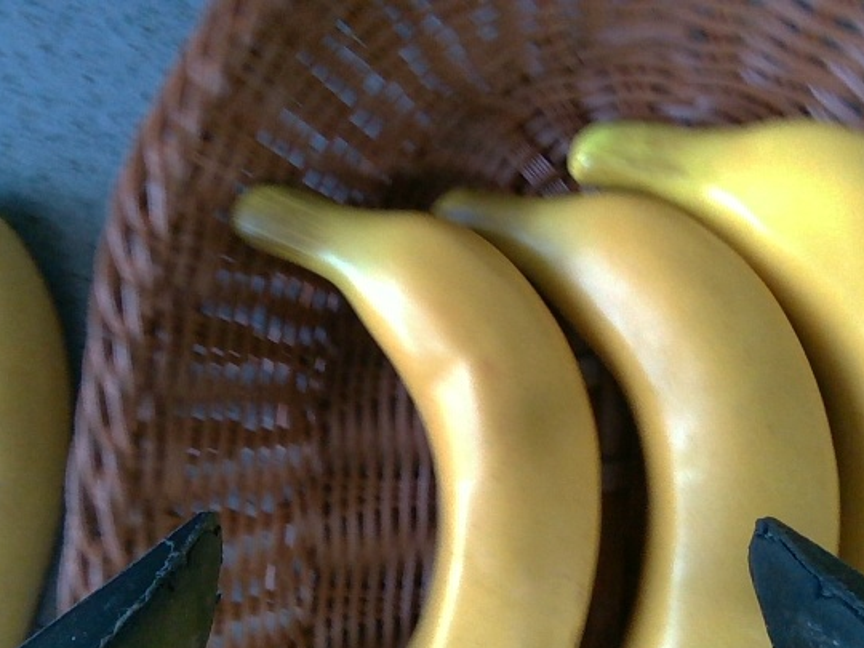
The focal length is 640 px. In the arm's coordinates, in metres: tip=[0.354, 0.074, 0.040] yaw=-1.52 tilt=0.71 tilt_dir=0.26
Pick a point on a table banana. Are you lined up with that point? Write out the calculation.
Table banana: at (698, 343)
Going straight down, the gripper lands at: (498, 526)
Error right in the picture ≈ 0.041 m
Error up in the picture ≈ 0.037 m
Picture right, in the arm's axes = (cos(yaw), sin(yaw)) = (cos(-1.52), sin(-1.52)) = (0.051, -0.999)
Picture up, in the arm's axes = (-sin(yaw), cos(yaw)) = (0.999, 0.051)
Move = error right × picture right + error up × picture up = 0.041 × (0.051, -0.999) + 0.037 × (0.999, 0.051) = (0.039, -0.039) m
Goal = tip + move = (0.354, 0.074) + (0.039, -0.039) = (0.393, 0.035) m
Length of the move = √(0.039² + (-0.039)²) = 0.055 m
Lined up (within 0.02 m)? 0.055 ≥ 0.02, so no
